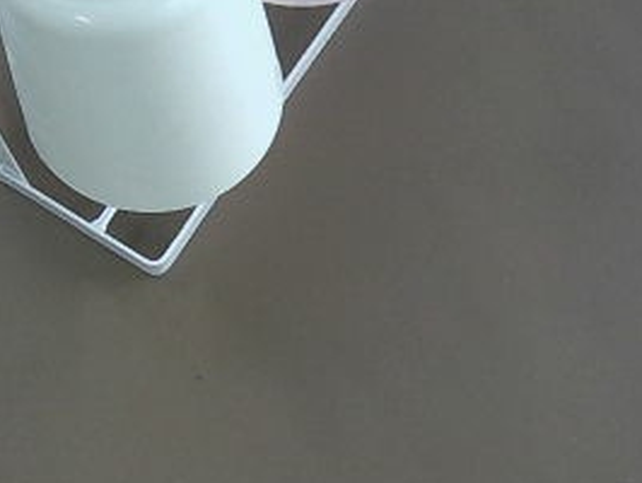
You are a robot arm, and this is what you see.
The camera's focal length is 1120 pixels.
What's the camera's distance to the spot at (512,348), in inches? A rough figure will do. 16
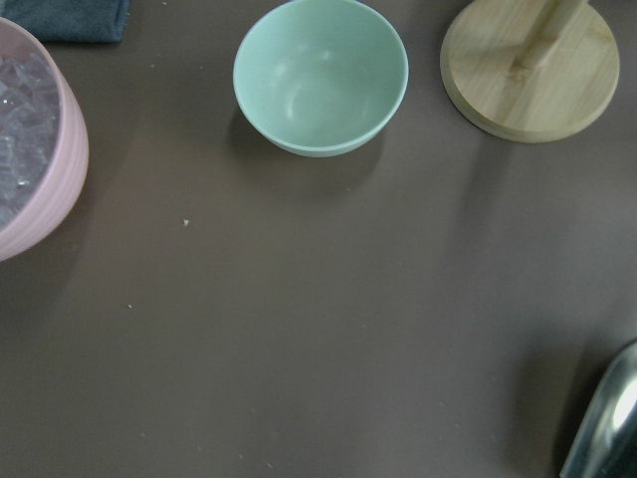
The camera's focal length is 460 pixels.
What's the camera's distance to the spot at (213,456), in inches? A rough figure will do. 14
